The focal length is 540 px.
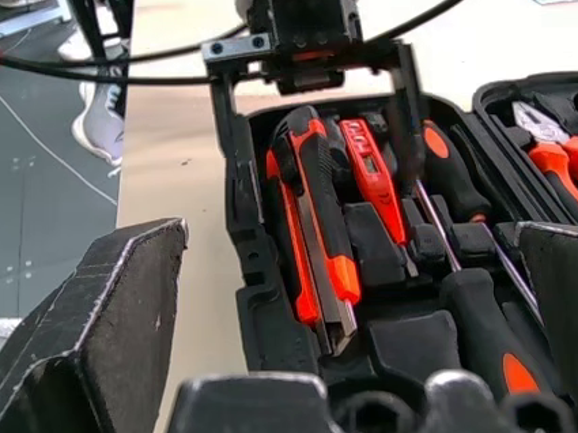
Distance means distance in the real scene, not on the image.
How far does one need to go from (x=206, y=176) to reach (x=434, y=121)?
0.142 meters

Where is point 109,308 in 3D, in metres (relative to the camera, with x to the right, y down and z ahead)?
(-0.022, 0.011, 0.066)

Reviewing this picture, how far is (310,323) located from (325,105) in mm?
156

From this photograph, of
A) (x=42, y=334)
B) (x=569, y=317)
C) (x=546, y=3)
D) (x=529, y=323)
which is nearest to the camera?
(x=42, y=334)

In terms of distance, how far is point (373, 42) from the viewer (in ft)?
0.826

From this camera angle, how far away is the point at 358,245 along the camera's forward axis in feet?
0.791

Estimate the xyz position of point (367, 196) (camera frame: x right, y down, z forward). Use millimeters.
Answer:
(40, -10, 270)

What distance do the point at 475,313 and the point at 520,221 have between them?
0.065m

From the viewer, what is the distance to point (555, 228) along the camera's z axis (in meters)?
0.087

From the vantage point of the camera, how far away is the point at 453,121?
1.033ft

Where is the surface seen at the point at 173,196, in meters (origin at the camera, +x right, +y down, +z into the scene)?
(-0.066, -0.011, 0.313)

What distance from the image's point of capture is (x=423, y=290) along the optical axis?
23.8 cm

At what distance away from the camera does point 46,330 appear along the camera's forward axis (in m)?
0.062

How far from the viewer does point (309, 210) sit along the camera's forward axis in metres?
0.254

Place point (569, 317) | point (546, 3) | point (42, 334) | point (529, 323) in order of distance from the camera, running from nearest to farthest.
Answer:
point (42, 334) → point (569, 317) → point (529, 323) → point (546, 3)

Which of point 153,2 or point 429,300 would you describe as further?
point 153,2

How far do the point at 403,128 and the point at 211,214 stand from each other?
113 millimetres

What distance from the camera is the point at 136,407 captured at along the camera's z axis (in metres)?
0.072

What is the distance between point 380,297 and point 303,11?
127mm

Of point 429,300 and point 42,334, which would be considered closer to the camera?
point 42,334

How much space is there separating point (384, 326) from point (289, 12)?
13.6cm

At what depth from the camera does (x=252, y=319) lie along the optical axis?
21.6cm

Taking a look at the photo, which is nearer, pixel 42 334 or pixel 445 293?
pixel 42 334
